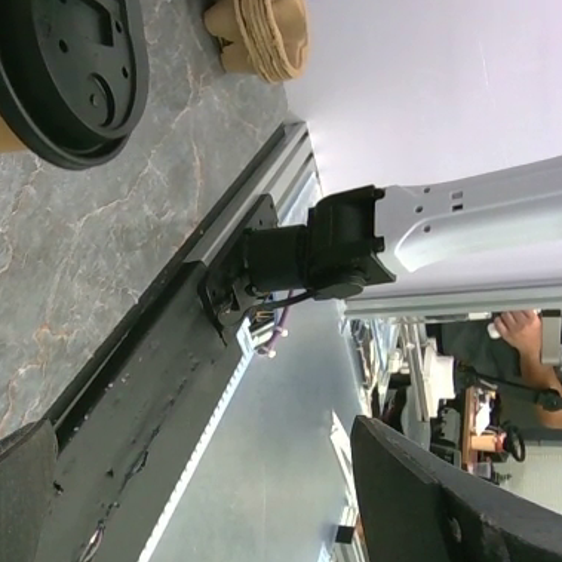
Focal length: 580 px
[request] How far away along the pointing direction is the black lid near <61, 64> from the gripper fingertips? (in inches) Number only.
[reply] 5.0
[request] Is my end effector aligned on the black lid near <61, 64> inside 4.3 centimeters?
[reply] nope
